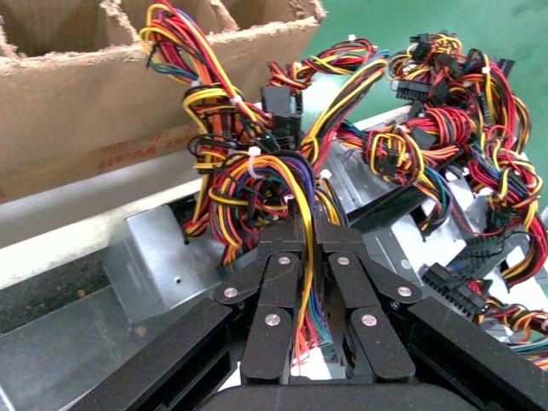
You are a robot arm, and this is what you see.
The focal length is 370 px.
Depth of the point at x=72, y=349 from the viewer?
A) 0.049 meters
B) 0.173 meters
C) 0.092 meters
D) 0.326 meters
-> D
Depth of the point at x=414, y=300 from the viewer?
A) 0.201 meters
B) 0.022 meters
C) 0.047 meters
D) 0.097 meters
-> D
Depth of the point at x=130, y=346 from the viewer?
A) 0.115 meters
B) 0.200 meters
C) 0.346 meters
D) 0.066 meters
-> C
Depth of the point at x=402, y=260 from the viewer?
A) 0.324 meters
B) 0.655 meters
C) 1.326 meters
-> A
